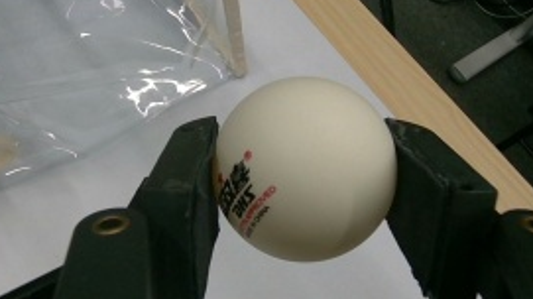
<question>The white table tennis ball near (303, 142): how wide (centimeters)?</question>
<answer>approx. 3.6 centimeters</answer>
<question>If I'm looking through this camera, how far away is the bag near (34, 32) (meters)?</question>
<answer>approx. 0.345 meters</answer>
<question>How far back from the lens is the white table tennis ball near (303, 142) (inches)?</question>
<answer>approx. 3.2 inches</answer>
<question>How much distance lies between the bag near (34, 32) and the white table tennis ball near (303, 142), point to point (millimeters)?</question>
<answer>approx. 337 millimeters</answer>
